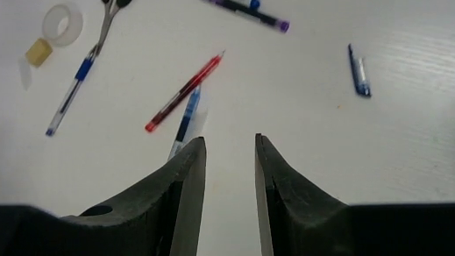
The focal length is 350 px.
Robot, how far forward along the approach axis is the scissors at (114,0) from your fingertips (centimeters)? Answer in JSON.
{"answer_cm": 28.8}

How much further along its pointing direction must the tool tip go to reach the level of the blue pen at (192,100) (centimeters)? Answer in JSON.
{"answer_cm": 15.2}

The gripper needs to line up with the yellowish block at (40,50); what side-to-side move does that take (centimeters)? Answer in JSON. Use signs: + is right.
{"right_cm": -25.9}

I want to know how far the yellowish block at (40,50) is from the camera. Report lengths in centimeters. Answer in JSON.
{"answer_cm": 45.4}

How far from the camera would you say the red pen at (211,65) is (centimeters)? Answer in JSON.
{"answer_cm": 36.1}

